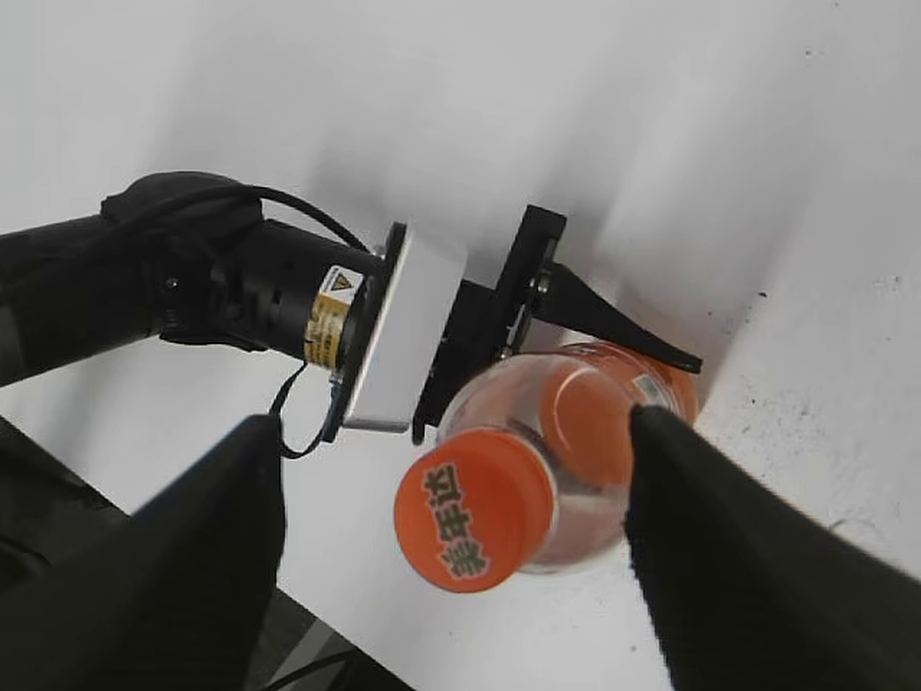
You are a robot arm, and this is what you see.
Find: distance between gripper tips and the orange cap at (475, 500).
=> 0.9 in.
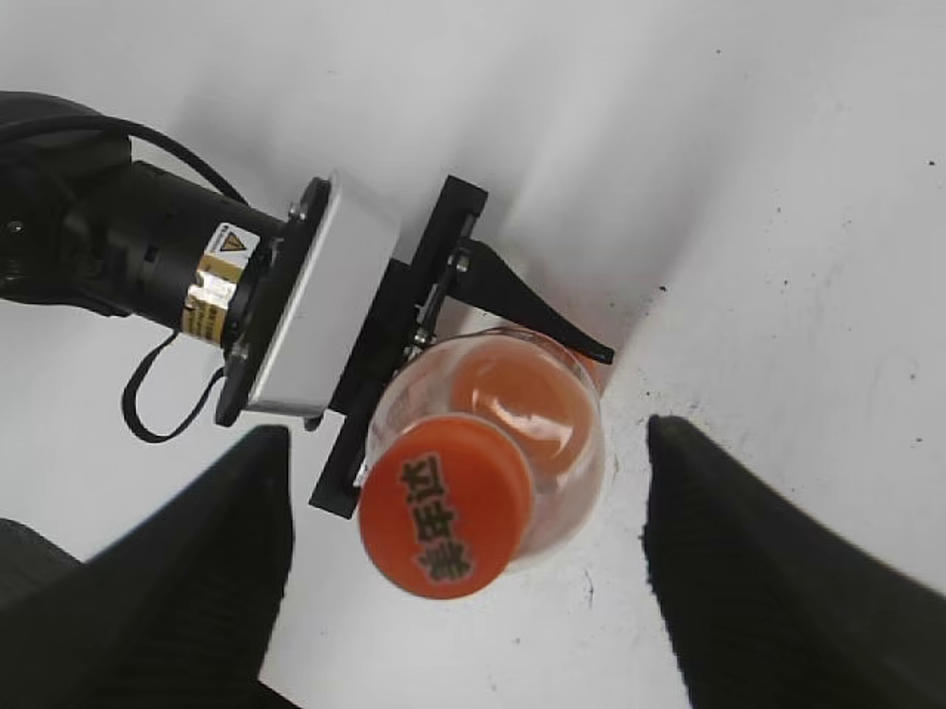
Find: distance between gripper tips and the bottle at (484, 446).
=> 0.4 in.
